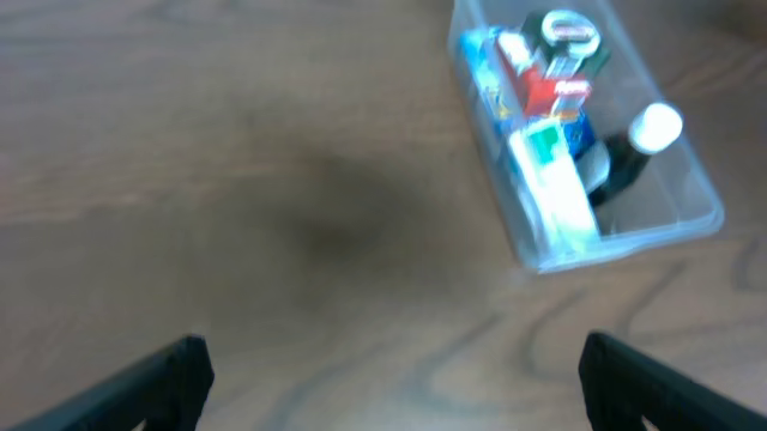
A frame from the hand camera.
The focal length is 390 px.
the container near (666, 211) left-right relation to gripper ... right
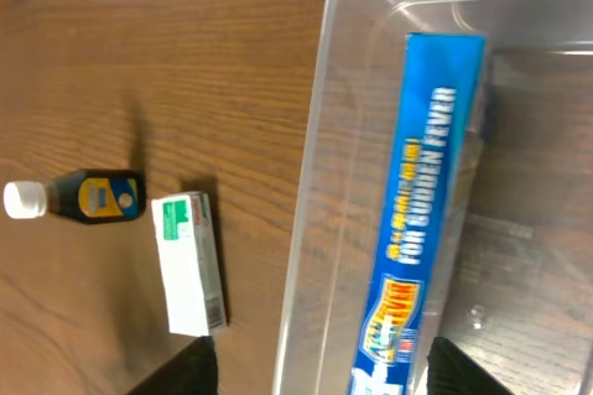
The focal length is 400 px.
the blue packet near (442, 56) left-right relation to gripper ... right
